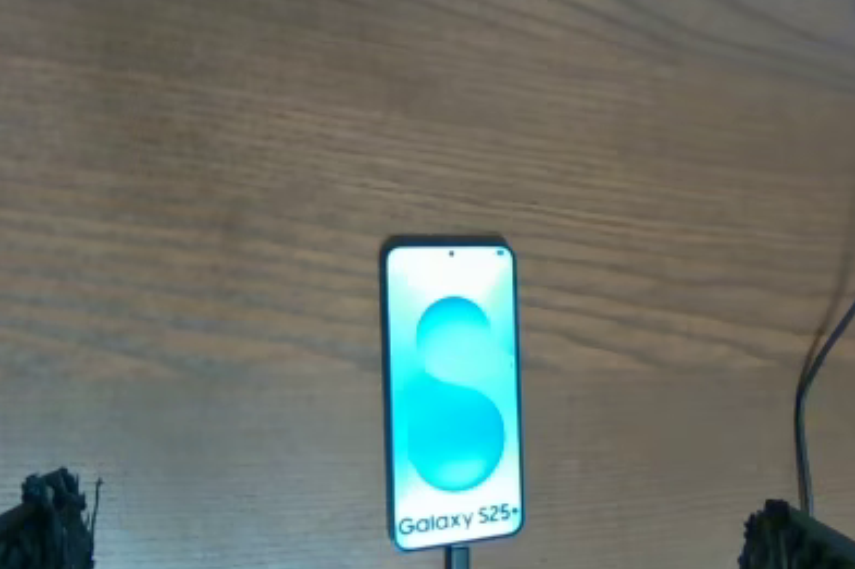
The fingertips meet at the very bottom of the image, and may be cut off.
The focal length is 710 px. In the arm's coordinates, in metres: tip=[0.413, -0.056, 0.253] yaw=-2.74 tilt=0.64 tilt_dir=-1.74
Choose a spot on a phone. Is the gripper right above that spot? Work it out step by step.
Phone: at (448, 304)
Going straight down, the gripper lands at: (205, 402)
Gap right in the image: about 0.120 m
Gap up in the image: about 0.050 m
Image right, in the arm's axes = (cos(yaw), sin(yaw)) = (cos(-2.74), sin(-2.74)) = (-0.920, -0.391)
Image up, in the arm's axes = (-sin(yaw), cos(yaw)) = (0.391, -0.920)
Move = gap right * image right + gap up * image up = 0.120 * (-0.920, -0.391) + 0.050 * (0.391, -0.920) = (-0.091, -0.093) m
Target = tip + move = (0.413, -0.056) + (-0.091, -0.093) = (0.322, -0.149) m
Distance to move = sqrt((-0.091)^2 + (-0.093)^2) = 0.130 m
Lined up (within 0.02 m)? 0.130 >= 0.02, so no
